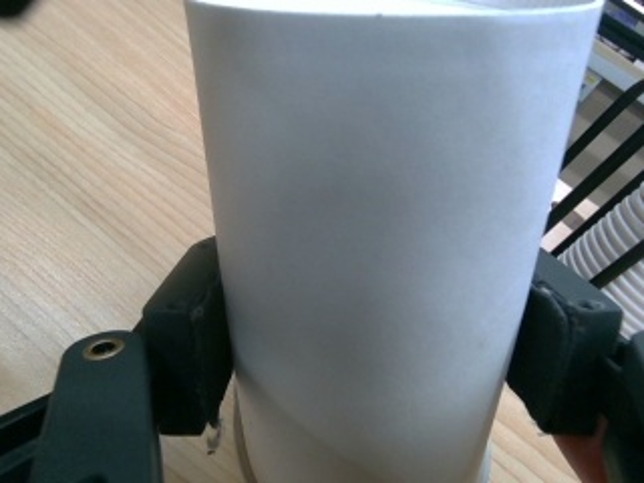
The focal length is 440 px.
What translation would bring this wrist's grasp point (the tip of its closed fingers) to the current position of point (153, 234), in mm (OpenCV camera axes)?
(-77, -9, 63)

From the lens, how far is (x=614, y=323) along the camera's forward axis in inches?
2.62

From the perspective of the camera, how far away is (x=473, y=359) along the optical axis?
0.07 m

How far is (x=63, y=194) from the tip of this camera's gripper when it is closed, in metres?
0.13

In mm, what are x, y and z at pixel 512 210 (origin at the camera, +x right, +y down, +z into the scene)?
(24, -4, 55)

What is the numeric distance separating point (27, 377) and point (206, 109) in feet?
0.35

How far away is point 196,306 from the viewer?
2.71 inches

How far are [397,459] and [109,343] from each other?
0.159 feet

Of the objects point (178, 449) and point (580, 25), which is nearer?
point (580, 25)

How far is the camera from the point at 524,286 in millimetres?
67

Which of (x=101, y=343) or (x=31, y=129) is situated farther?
(x=31, y=129)

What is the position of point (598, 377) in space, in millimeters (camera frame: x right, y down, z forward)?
(44, 22, 69)

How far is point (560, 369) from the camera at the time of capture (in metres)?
0.07

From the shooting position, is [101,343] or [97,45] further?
[97,45]

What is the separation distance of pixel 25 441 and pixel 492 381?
69 millimetres

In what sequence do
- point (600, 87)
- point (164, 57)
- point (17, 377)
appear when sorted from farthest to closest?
1. point (600, 87)
2. point (164, 57)
3. point (17, 377)

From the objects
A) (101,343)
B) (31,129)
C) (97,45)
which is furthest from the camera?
(97,45)

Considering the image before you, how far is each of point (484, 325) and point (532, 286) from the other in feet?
0.06

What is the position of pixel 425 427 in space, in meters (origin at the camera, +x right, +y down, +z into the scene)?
(0.016, 0.029, 0.068)

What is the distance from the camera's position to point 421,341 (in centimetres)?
6.0

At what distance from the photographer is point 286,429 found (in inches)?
2.87

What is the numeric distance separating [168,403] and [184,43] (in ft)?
0.97

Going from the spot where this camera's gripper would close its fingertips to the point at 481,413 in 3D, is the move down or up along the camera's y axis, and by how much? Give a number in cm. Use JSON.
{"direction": "down", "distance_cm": 2.3}

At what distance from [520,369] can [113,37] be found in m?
0.29

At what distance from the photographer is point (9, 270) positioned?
0.457 ft

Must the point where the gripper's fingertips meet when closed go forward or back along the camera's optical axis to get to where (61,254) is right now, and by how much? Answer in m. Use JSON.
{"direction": "forward", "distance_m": 0.039}

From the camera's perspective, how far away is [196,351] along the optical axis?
2.65 inches
